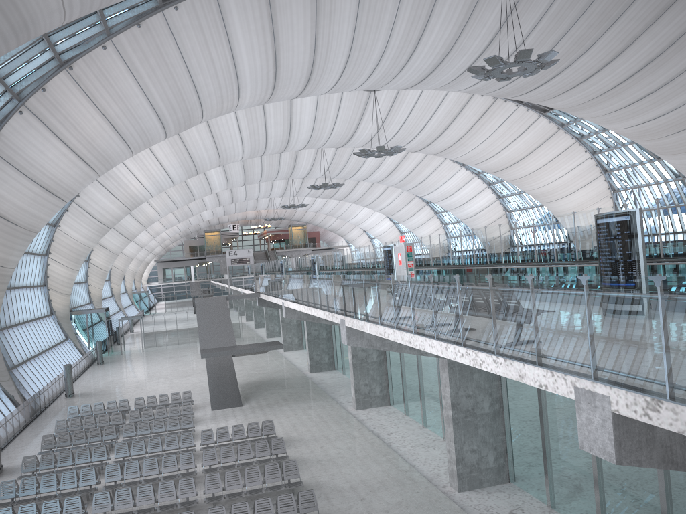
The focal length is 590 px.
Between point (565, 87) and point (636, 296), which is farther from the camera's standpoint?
point (565, 87)

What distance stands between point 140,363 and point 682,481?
40287 millimetres

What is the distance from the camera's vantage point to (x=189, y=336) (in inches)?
2066

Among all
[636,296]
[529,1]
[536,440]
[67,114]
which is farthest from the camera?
[529,1]

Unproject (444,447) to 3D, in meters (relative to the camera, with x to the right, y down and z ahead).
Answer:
(3.39, 6.37, 19.85)

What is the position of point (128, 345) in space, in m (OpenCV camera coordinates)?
(-20.74, 8.58, 57.39)

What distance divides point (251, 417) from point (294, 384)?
6426mm

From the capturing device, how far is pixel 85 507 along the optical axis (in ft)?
52.1

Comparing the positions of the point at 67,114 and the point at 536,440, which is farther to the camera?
the point at 67,114

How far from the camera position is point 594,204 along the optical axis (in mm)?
56043

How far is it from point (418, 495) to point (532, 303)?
10663mm

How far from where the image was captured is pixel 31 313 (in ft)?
131

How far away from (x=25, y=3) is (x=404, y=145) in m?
43.6

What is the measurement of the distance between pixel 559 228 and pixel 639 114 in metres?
26.9

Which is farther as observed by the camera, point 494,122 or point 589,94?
point 494,122

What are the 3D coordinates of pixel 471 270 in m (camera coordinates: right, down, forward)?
(4.01, 0.41, 18.46)

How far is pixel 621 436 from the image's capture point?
574 cm

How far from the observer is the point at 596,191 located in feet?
181

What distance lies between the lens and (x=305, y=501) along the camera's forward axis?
14357 millimetres

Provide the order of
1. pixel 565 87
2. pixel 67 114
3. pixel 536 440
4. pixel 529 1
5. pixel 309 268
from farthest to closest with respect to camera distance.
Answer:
1. pixel 309 268
2. pixel 565 87
3. pixel 529 1
4. pixel 67 114
5. pixel 536 440

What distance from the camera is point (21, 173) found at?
26.2m

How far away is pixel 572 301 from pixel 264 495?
43.0 feet

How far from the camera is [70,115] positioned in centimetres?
2582
